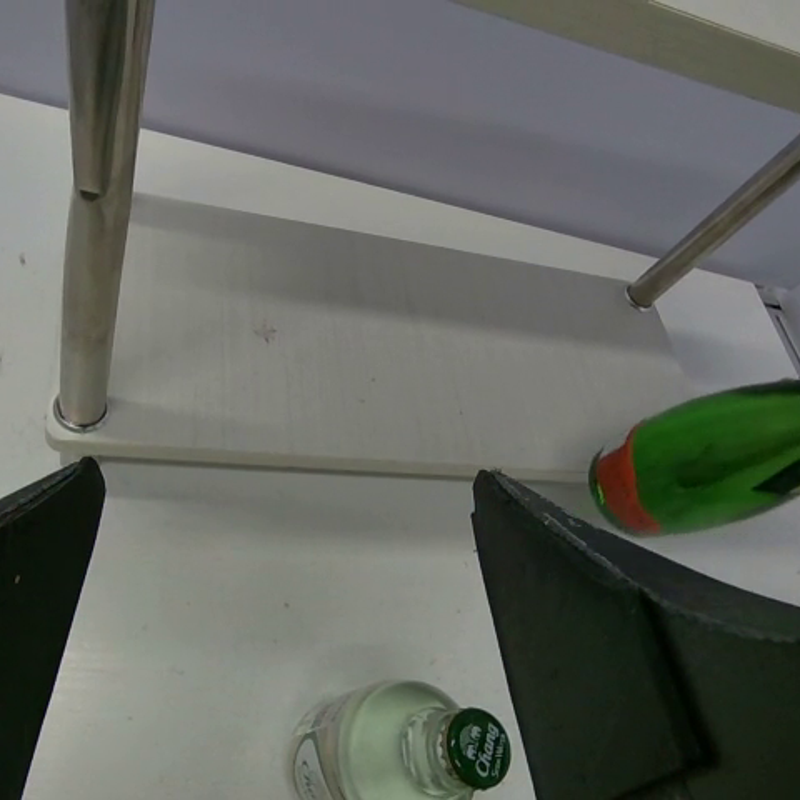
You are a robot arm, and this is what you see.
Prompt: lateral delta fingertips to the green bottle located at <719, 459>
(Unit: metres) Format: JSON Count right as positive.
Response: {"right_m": 0.211}

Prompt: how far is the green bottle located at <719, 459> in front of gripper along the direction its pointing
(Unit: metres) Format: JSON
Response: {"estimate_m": 0.108}

